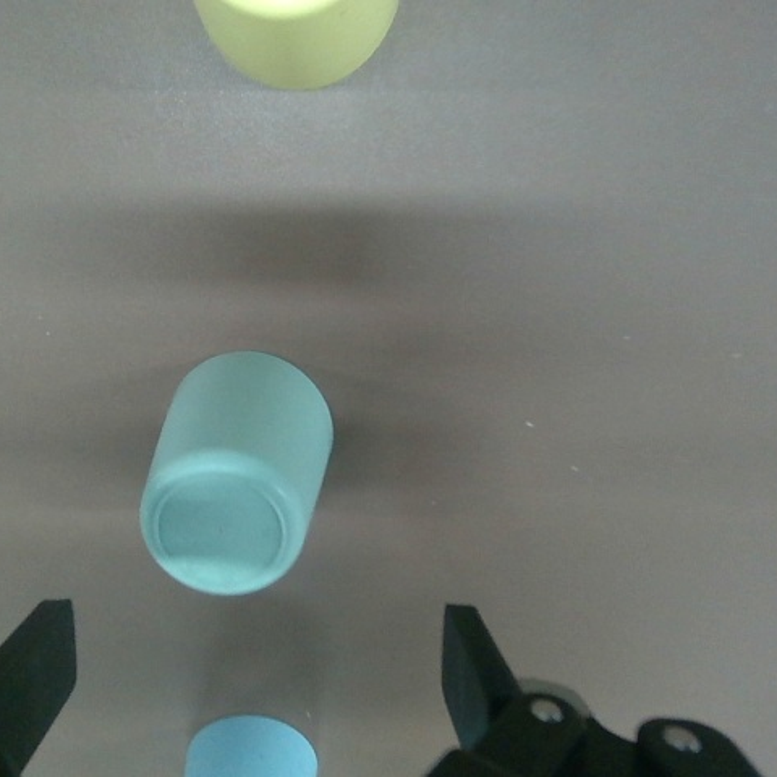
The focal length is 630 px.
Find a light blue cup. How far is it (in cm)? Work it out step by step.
Location: (250, 748)
Edges: (190, 746), (311, 746)
Size in the image = 311 − 190 = 121 px
Real size ≈ 6.8 cm
Distance = focal length × real size ÷ size in the image = 630 × 6.8 ÷ 121 = 35.4 cm
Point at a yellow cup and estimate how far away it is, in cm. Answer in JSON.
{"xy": [295, 38], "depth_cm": 17.6}
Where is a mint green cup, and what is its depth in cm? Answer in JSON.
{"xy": [233, 496], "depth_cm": 20.4}
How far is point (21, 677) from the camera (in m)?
0.122
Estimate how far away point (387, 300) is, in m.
0.265
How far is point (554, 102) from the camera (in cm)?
23.7
